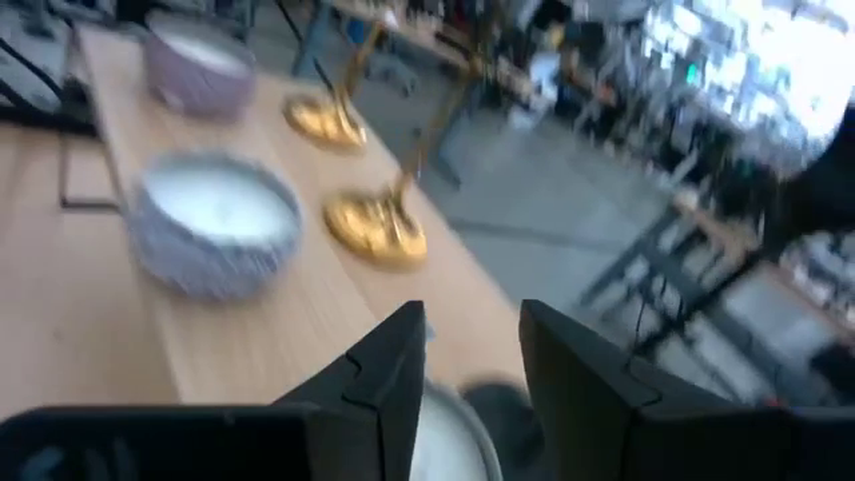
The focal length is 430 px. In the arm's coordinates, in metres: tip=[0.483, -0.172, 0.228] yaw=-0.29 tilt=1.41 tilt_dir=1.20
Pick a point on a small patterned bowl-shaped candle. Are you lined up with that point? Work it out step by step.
Small patterned bowl-shaped candle: at (215, 215)
Going straight down, the gripper lands at: (351, 478)
Offset right in the image ≈ -0.081 m
Offset up in the image ≈ 0.060 m
Image right, in the arm's axes = (cos(yaw), sin(yaw)) = (cos(-0.29), sin(-0.29)) = (0.958, -0.286)
Image up, in the arm's axes = (-sin(yaw), cos(yaw)) = (0.286, 0.958)
Move = offset right * image right + offset up * image up = -0.081 * (0.958, -0.286) + 0.060 * (0.286, 0.958) = (-0.060, 0.081) m
Target = tip + move = (0.483, -0.172) + (-0.060, 0.081) = (0.423, -0.091) m
Length of the move = sqrt((-0.060)^2 + 0.081^2) = 0.101 m
Lined up (within 0.02 m)? 0.101 >= 0.02, so no
